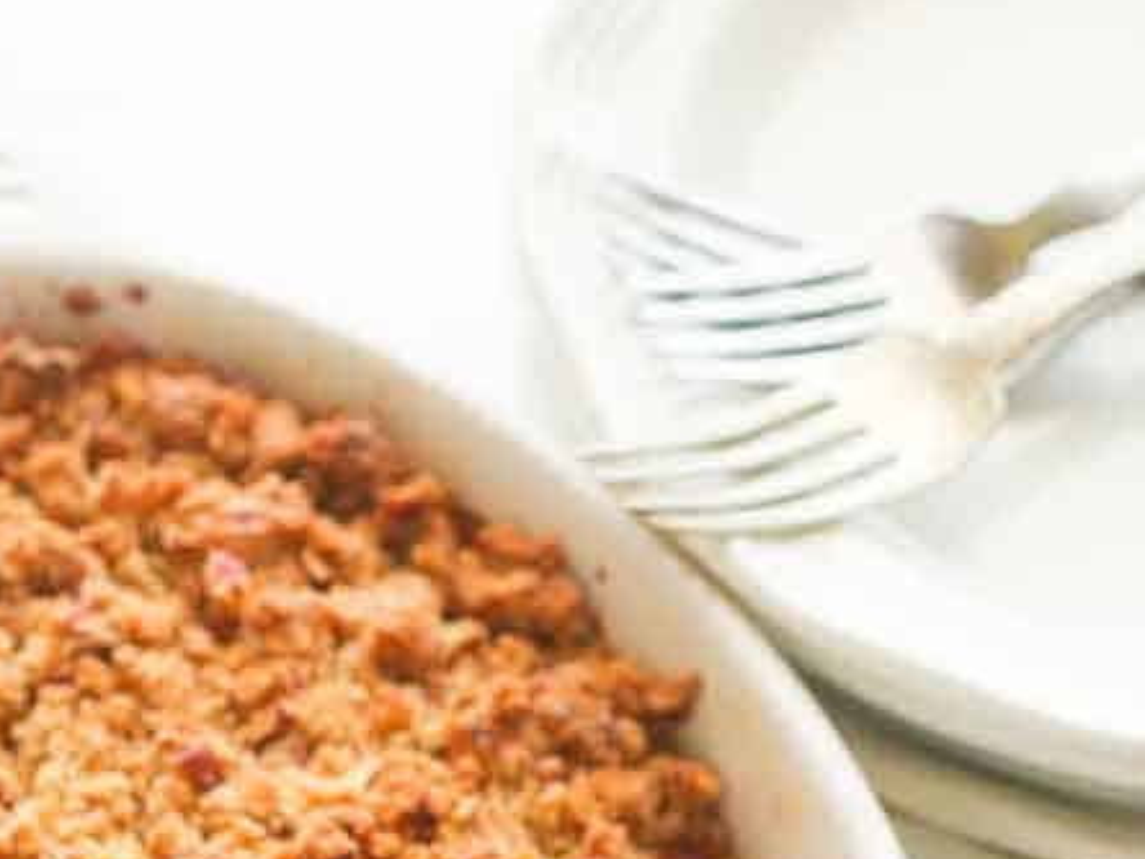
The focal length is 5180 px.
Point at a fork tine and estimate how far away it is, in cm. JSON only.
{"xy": [736, 455], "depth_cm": 91.5}
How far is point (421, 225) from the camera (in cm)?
105.1
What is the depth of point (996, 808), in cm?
91.6
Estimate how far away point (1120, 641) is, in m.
0.932
